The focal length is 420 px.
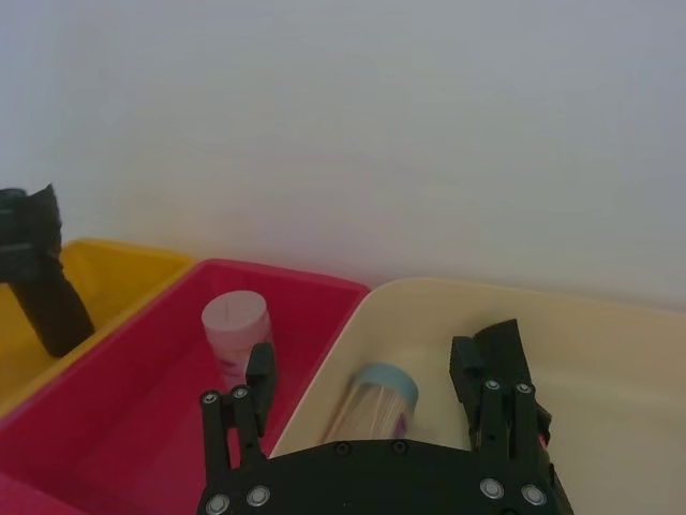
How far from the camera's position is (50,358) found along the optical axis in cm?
40.2

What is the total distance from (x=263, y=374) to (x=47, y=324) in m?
0.33

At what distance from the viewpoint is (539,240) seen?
1.106ft

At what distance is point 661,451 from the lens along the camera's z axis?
284 mm

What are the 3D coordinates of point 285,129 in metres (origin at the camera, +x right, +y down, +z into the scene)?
(-0.051, -0.112, 0.365)

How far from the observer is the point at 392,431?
28.6 centimetres

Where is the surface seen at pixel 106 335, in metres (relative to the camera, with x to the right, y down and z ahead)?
(-0.187, 0.061, 0.329)

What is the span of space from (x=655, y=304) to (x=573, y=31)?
215 millimetres

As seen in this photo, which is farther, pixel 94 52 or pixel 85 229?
pixel 85 229

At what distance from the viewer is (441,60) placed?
29.4cm

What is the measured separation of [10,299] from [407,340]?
37.2 cm

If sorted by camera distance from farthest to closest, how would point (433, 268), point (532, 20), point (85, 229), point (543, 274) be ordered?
point (85, 229)
point (433, 268)
point (543, 274)
point (532, 20)

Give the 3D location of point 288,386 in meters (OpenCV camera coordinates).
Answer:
(-0.047, 0.109, 0.356)

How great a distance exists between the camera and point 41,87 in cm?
43.4

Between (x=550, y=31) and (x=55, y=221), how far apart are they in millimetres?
413

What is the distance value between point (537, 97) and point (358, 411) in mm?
249

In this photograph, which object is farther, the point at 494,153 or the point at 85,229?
the point at 85,229

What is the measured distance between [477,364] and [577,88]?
215 millimetres

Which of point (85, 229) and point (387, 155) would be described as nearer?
point (387, 155)

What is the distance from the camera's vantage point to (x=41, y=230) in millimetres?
350

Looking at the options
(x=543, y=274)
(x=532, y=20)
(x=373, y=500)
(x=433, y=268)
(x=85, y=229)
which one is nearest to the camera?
(x=373, y=500)

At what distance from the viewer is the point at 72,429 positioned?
295mm

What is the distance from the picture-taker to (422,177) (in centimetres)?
34.5
